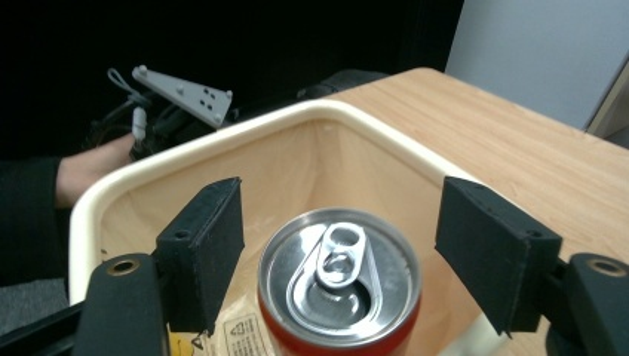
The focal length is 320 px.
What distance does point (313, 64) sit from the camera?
4.194ft

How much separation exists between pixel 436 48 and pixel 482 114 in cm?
114.7

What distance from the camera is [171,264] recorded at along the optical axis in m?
0.068

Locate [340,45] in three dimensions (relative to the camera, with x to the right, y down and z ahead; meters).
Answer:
(0.107, -0.536, 1.303)

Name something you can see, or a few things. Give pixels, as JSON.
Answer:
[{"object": "red soda can", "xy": [340, 285]}]

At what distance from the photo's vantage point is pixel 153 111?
268 mm

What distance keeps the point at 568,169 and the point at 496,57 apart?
1.390 m

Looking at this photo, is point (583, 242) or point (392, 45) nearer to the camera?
point (583, 242)

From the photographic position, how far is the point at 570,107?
1.337 meters

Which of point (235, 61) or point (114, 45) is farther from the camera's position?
point (235, 61)

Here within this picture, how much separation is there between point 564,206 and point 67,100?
0.998m

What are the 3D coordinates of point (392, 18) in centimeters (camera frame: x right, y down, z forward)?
(33.0, -66.9, 135.0)

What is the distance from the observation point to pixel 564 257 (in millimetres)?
286

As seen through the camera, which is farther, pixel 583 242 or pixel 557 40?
pixel 557 40

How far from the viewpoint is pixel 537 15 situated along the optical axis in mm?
1310

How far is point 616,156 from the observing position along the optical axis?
0.392 m

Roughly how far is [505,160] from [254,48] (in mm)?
923

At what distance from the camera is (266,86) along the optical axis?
1196 mm
